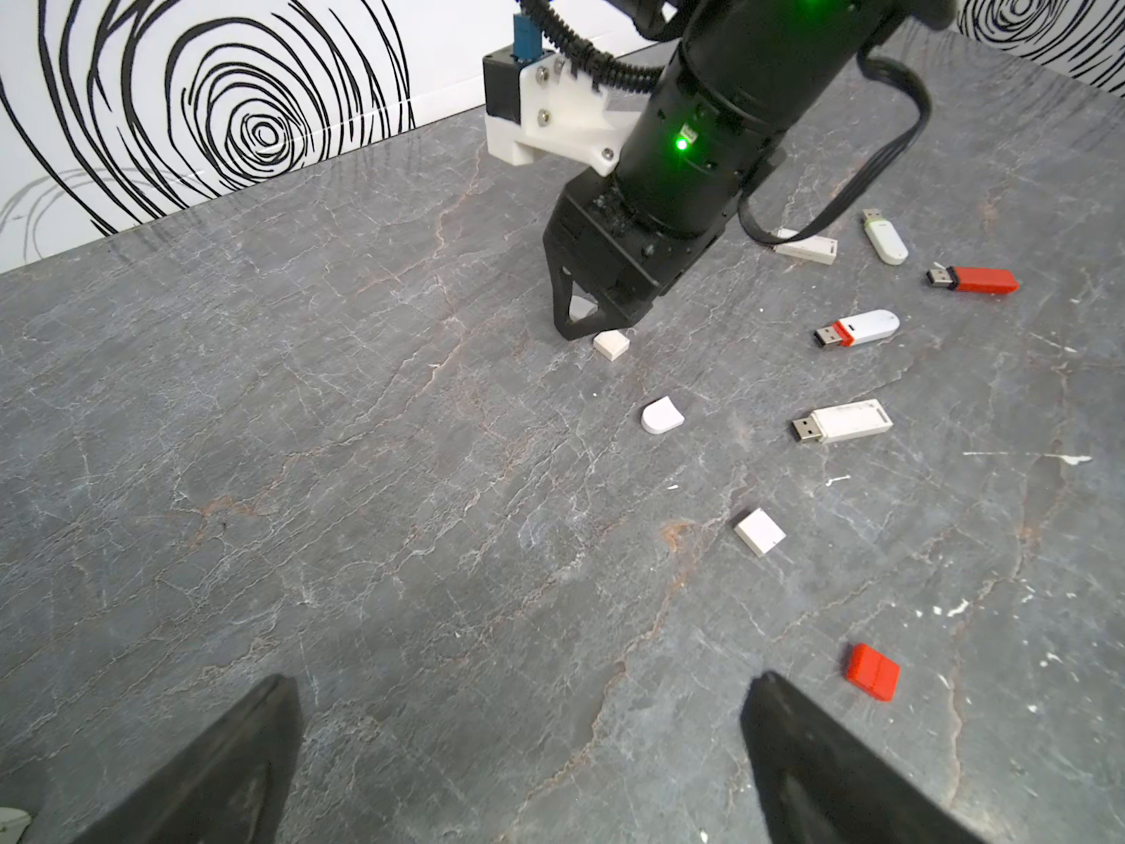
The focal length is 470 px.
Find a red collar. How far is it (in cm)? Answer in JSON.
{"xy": [860, 329], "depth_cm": 30.9}
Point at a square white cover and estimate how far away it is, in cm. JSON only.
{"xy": [760, 532], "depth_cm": 24.4}
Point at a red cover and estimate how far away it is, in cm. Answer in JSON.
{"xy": [873, 671], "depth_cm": 21.1}
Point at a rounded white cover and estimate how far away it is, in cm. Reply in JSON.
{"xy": [661, 414], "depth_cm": 28.2}
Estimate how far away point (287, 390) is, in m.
0.308
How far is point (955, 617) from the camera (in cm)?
22.7
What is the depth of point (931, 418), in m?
0.282
